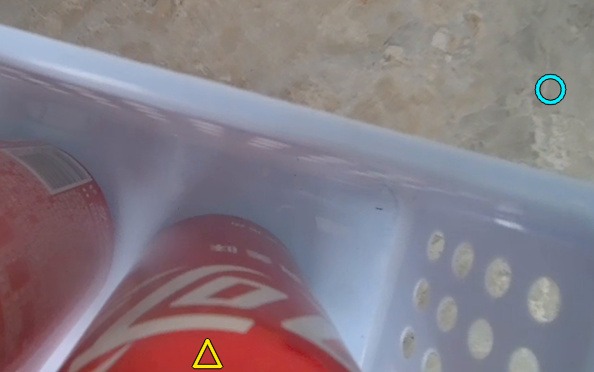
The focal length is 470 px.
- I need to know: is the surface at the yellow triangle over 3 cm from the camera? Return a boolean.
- True
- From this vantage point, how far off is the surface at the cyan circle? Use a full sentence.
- The depth of the surface at the cyan circle is 18.2 cm.
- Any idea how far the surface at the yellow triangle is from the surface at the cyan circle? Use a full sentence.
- The surface at the yellow triangle and the surface at the cyan circle sit about 15.9 cm from each other.
